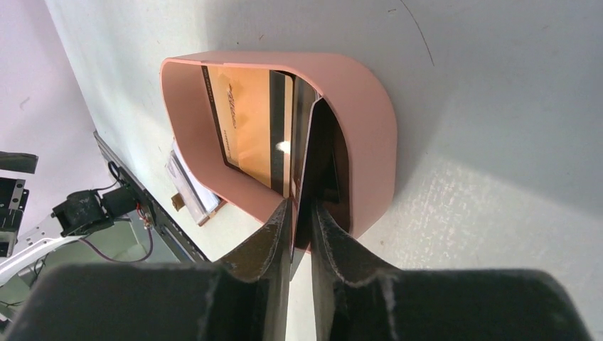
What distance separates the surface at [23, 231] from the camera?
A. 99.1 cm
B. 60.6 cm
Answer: B. 60.6 cm
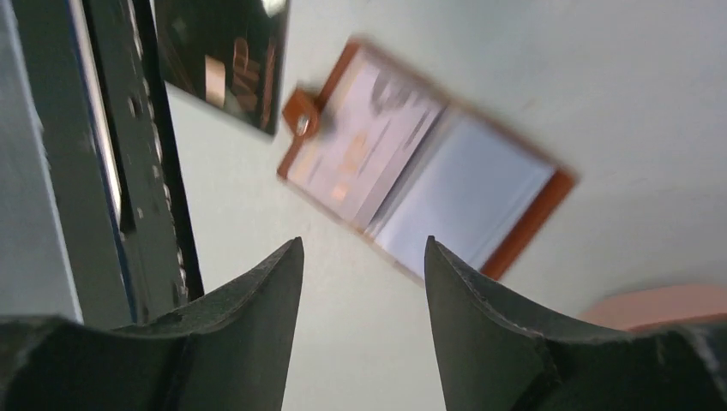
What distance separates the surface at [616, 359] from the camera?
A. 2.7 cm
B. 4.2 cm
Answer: B. 4.2 cm
